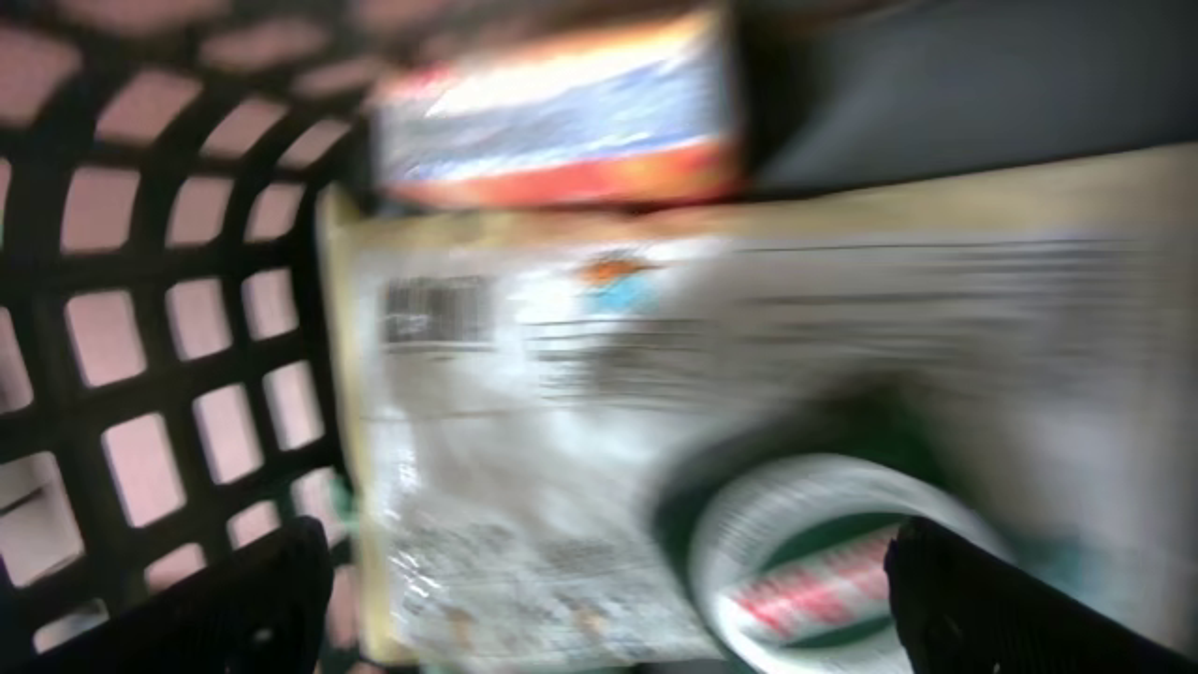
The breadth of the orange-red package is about 3.0 centimeters.
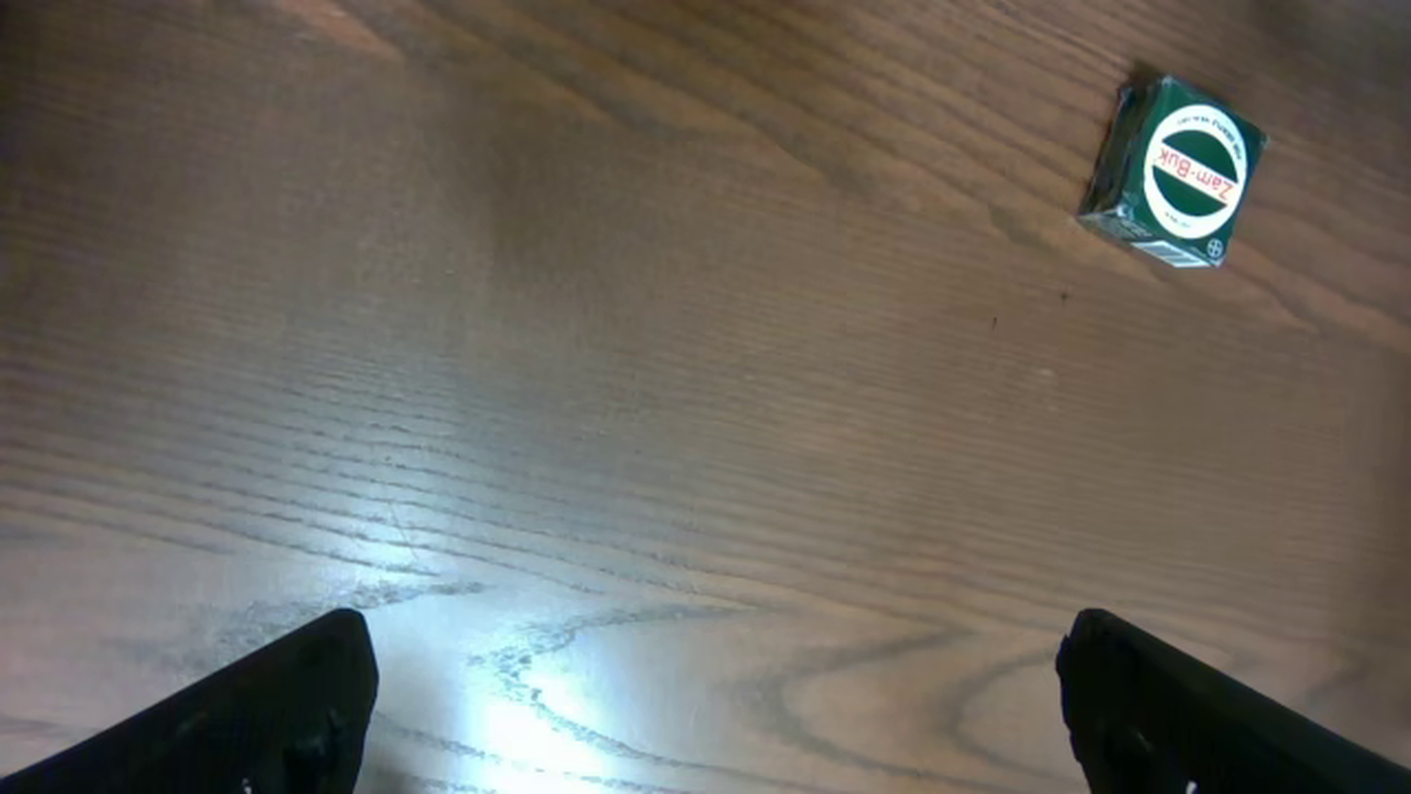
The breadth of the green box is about 6.6 centimeters.
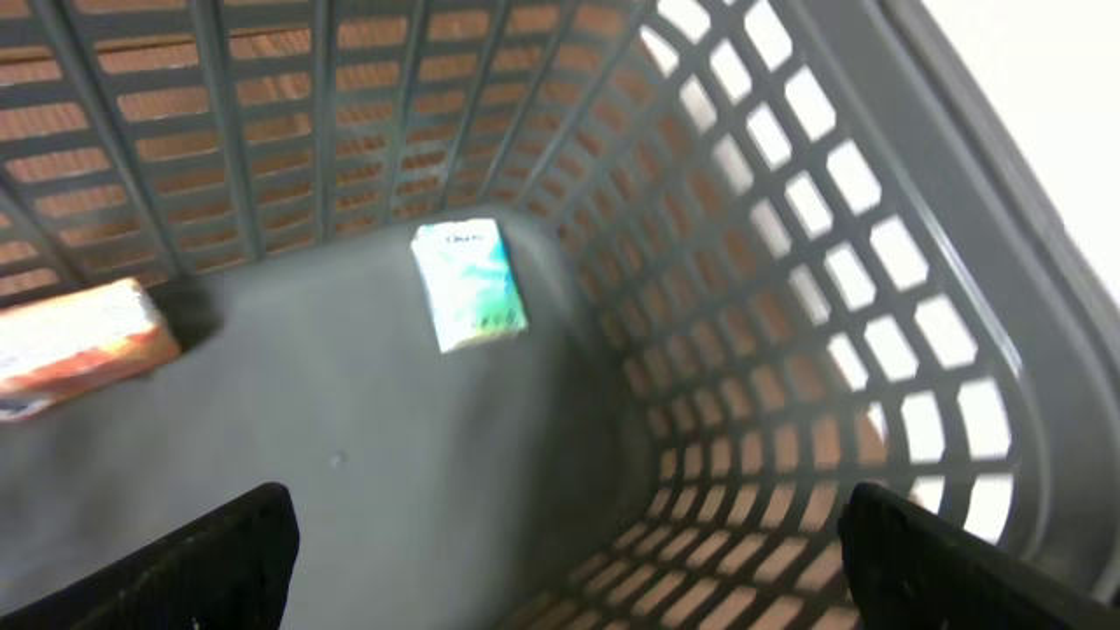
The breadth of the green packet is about 5.3 centimeters.
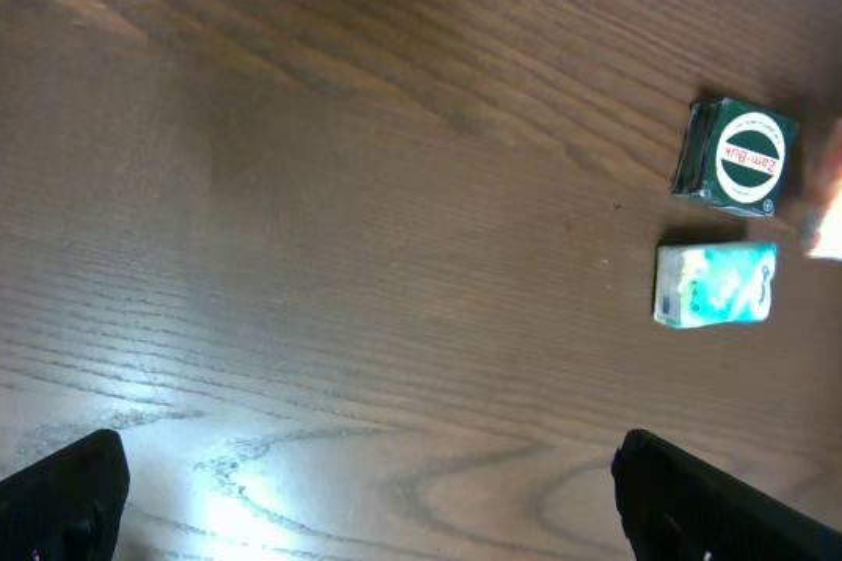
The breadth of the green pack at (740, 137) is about 6.6 centimeters.
